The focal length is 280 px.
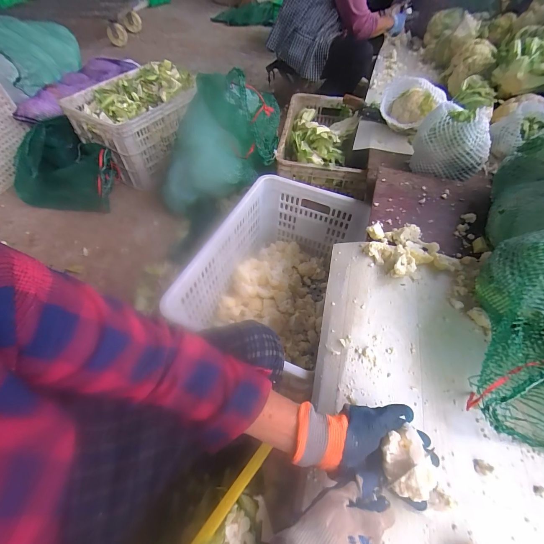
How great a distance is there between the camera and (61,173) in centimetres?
118.8

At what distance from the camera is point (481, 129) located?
702mm

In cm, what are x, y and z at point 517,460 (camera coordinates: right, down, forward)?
(34.1, 26.1, 38.7)

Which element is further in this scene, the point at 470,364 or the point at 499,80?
the point at 499,80

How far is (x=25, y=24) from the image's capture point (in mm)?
1121

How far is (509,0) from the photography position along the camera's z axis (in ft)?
3.704

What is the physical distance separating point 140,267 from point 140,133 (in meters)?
0.532

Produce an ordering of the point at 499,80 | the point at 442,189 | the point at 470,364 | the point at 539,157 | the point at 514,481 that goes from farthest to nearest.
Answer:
the point at 499,80
the point at 442,189
the point at 539,157
the point at 470,364
the point at 514,481

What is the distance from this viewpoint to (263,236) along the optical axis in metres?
1.116

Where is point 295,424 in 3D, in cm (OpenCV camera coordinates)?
(2.8, 18.2, 33.2)

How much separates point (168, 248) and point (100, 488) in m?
0.875

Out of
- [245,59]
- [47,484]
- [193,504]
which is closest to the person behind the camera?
[47,484]

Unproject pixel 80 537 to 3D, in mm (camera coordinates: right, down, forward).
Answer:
(-204, 283, 298)

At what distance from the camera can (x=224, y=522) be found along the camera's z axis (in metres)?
0.405

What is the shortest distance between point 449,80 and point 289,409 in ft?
4.689

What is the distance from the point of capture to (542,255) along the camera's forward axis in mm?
388

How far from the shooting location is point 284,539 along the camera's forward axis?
0.253 meters

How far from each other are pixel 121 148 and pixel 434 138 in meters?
1.102

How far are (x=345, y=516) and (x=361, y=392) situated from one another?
0.194 m

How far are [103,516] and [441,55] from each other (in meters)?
1.910

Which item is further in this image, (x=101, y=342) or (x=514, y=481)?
(x=514, y=481)

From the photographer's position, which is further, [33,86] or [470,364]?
[33,86]

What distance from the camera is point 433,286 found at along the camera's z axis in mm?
566
